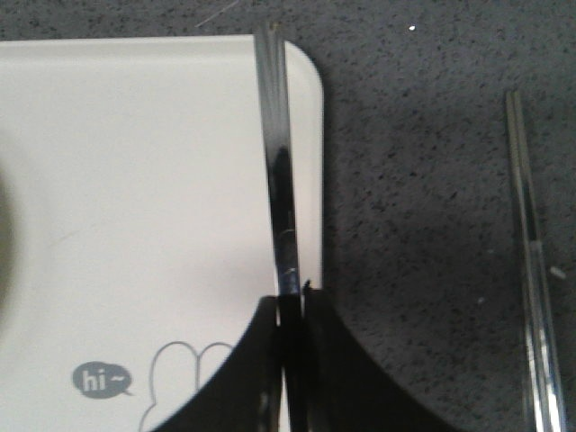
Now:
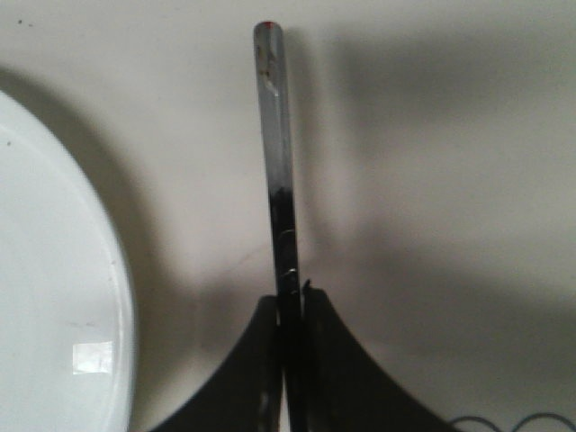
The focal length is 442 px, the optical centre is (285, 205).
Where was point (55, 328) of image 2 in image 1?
out of view
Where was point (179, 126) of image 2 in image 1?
[33, 153]
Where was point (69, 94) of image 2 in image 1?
out of view
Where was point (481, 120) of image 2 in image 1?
[205, 165]
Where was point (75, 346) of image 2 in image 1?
out of view
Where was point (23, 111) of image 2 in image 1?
out of view
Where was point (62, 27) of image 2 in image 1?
out of view
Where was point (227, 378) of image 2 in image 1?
on the gripper
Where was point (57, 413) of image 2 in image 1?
out of view
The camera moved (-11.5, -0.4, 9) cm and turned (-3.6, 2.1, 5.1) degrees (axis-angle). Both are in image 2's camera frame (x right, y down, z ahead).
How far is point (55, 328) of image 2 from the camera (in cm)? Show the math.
In image 1: out of view, so can't triangulate
Depth ≈ 14.9 cm
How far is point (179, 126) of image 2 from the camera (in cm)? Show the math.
In image 1: (33, 153)
Lens distortion: small
Without the rotation = (33, 153) rotated by (3.6, -2.1, -5.1) degrees = (4, 147)
Shift in x = 4 - 179 = -175 px
Pixels from centre = 4 - 285 = -281 px
Depth = (focal length * move right - pixels from centre * move ahead) / shift = (442 * (-11.5) - (-281) * 9) / (-175) = (-5083 - (-2529)) / (-175) = -2554 / (-175) = 14.6 cm
